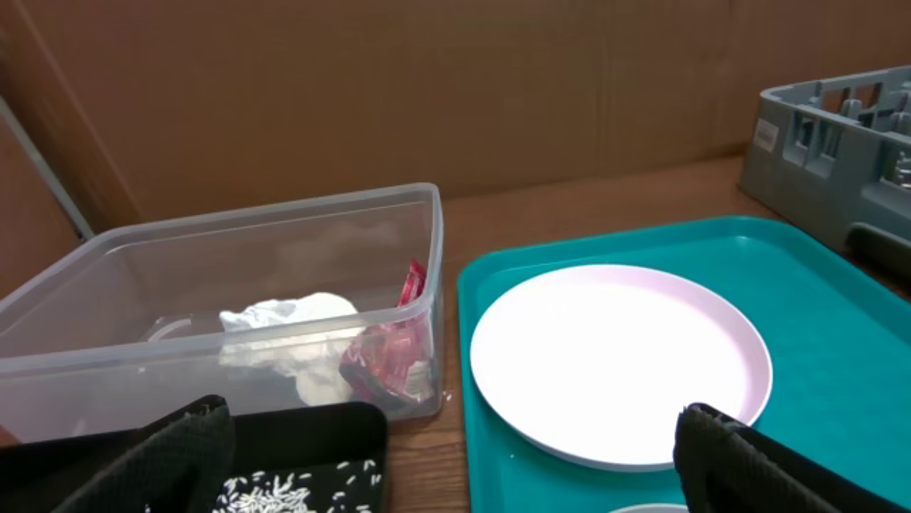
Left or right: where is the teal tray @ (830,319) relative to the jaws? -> Right.
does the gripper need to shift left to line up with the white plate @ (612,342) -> no
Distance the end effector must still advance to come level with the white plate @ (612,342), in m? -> 0.200 m more.
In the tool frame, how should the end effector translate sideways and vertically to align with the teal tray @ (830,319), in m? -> It's 0.265 m right and 0.110 m down in the gripper's frame.
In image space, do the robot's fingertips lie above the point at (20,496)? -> Yes.
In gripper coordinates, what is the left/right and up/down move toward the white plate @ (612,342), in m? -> Move 0.112 m right and 0.128 m down.
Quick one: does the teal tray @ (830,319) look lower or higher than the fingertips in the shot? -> The teal tray @ (830,319) is higher in the shot.
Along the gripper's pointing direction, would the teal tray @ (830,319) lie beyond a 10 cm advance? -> yes
